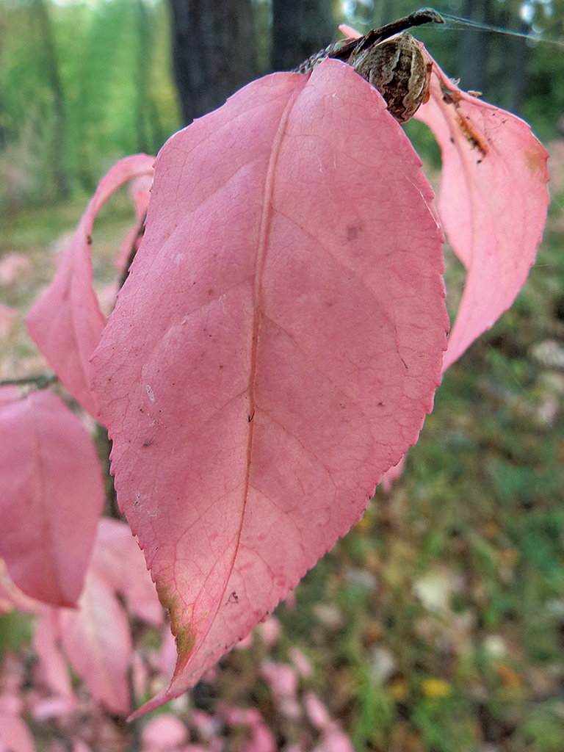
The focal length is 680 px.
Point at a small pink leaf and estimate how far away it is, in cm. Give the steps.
Pixel: (269, 344)
Edges: (187, 687), (332, 60)
Size in the image = sqrt((332 - 187)**2 + (687 - 60)**2) = 644 px
Physical size ~ 6.8 cm
Distance from the camera = focal length * physical size / size in the image = 680 * 6.8 / 644 = 7.2 cm
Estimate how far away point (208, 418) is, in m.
0.072
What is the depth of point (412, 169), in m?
0.071
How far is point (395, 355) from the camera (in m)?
0.072
